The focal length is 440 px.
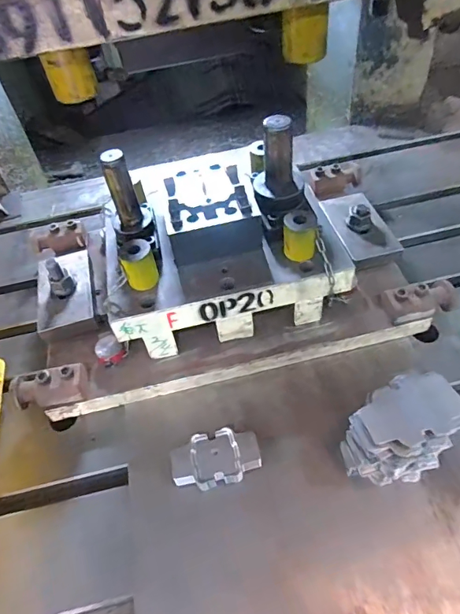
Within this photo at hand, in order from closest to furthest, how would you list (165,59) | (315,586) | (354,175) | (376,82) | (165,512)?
(315,586), (165,512), (354,175), (376,82), (165,59)

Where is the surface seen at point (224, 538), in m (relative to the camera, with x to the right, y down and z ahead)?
(-0.007, 0.263, 0.510)

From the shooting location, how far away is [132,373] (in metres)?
0.625

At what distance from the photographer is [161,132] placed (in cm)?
207.9

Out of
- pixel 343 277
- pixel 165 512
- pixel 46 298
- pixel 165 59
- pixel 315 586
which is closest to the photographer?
pixel 315 586

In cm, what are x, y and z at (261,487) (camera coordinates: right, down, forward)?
(3.7, 21.7, 53.8)

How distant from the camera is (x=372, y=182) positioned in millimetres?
964

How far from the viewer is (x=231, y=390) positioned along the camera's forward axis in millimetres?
613

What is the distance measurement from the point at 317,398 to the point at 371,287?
202mm

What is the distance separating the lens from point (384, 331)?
63.8 centimetres

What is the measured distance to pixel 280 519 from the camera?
513 millimetres

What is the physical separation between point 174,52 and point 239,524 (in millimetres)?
1947

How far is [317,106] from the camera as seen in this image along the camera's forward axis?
1.350m

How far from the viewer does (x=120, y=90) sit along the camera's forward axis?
1.965 m

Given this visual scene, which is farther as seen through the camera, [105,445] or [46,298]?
[46,298]

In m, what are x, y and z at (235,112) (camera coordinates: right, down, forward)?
(0.028, -0.926, 2.050)

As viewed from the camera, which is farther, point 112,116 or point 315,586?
point 112,116

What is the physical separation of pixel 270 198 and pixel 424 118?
30.21 inches

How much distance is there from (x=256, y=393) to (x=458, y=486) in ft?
0.860

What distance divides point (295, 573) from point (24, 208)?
90.1cm

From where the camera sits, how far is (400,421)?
47.7cm

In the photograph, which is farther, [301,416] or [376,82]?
[376,82]

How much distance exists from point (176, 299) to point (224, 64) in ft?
5.631
